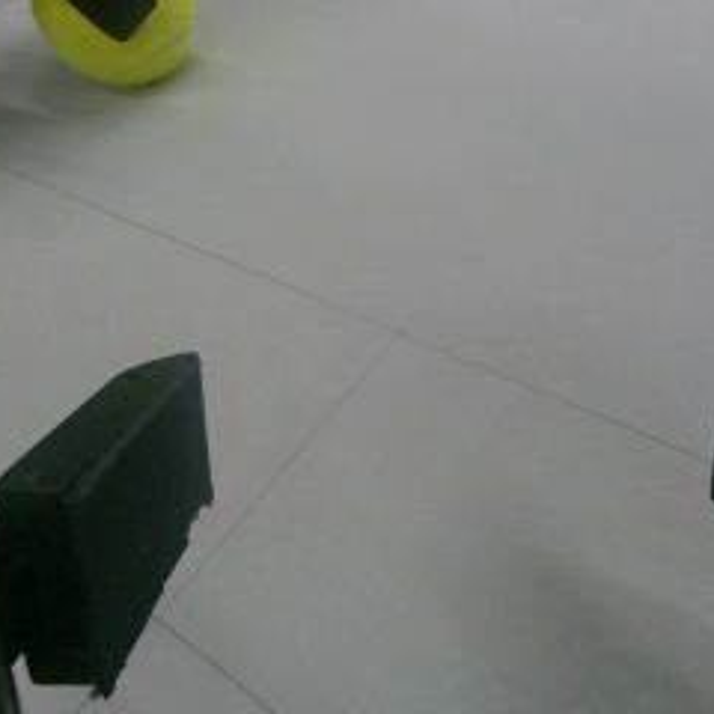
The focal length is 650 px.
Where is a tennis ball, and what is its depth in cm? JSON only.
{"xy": [132, 63], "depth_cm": 27.6}
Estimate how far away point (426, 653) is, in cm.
12.5
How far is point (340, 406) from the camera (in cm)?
16.7
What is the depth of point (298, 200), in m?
0.227
